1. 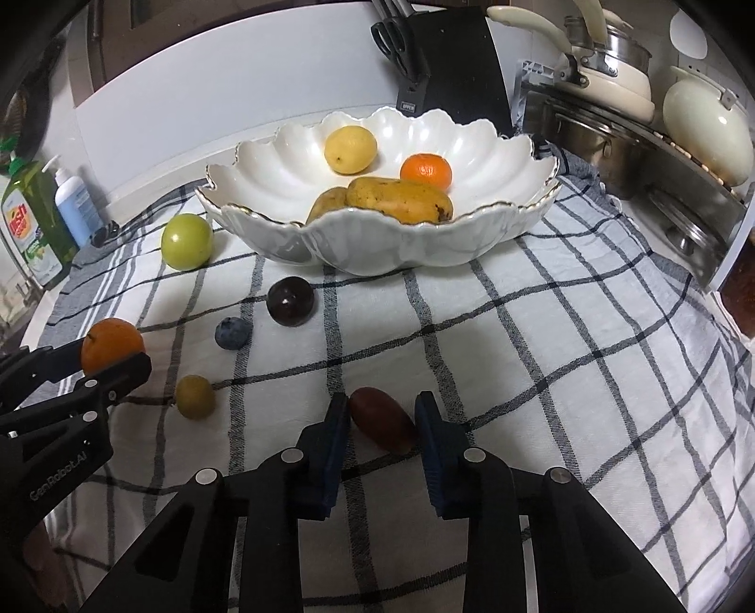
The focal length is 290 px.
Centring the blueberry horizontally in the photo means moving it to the right.
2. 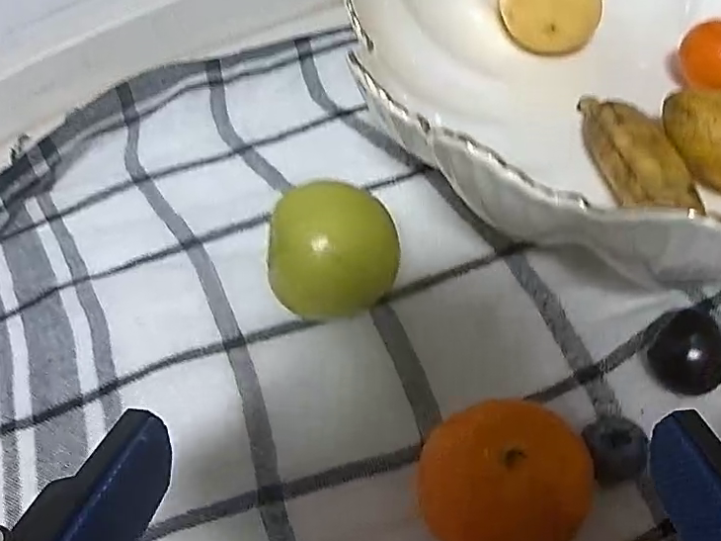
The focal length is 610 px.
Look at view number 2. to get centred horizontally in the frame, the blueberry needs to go left.
